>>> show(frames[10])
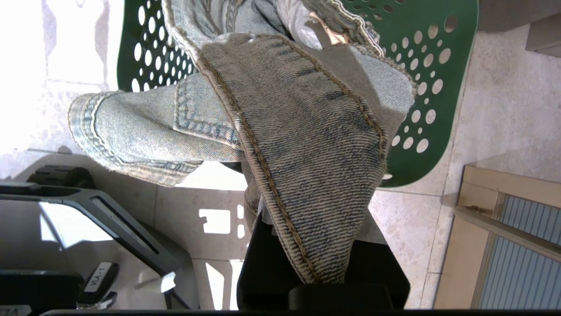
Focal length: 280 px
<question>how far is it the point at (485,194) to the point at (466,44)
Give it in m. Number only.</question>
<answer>0.399</answer>
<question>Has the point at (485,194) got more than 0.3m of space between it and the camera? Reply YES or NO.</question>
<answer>YES</answer>
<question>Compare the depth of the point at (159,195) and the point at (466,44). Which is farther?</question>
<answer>point at (159,195)</answer>
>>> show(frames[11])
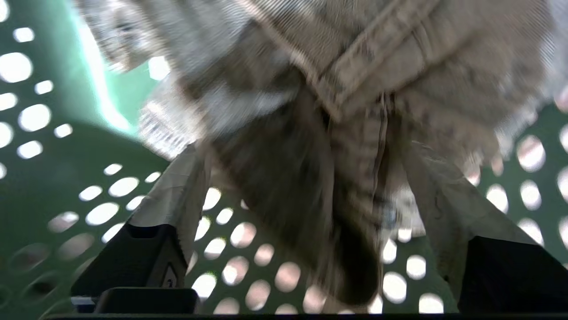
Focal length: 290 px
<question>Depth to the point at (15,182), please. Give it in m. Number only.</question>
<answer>0.189</answer>
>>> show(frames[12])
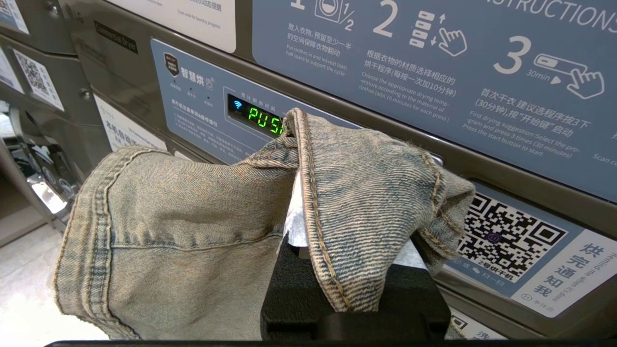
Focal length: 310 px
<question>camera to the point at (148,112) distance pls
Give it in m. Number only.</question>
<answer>0.355</answer>
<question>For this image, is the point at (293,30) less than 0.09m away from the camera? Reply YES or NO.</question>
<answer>NO</answer>
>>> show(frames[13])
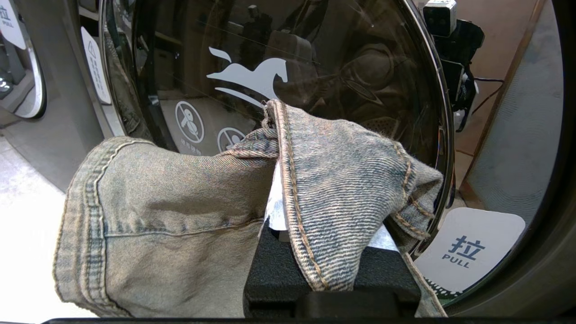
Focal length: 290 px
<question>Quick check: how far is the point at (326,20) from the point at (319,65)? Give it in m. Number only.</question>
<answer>0.033</answer>
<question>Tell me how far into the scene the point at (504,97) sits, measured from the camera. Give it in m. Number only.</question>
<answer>0.167</answer>
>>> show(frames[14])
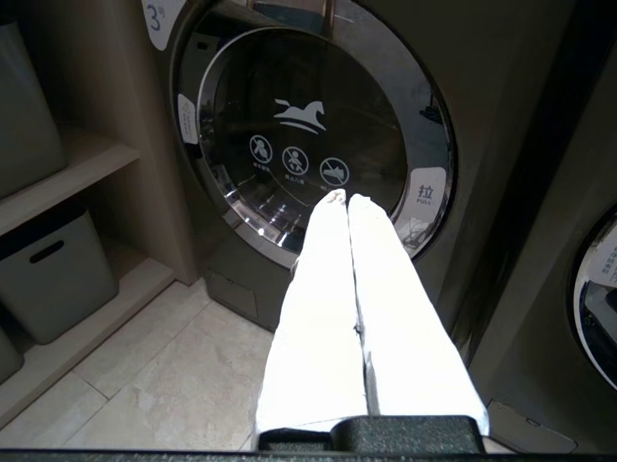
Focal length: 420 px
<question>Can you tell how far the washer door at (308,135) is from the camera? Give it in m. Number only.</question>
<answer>0.708</answer>
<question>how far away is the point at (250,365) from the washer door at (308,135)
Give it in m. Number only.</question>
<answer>0.640</answer>
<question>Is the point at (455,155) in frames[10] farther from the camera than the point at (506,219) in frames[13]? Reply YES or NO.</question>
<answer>YES</answer>
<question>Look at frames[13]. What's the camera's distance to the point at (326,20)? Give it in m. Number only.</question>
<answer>0.208</answer>
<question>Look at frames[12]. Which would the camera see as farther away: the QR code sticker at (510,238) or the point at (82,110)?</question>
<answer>point at (82,110)</answer>
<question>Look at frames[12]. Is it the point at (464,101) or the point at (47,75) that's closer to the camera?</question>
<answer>point at (464,101)</answer>
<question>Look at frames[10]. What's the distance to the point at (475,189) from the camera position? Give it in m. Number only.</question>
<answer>0.643</answer>
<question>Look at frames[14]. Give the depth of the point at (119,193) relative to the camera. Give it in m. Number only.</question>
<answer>1.175</answer>
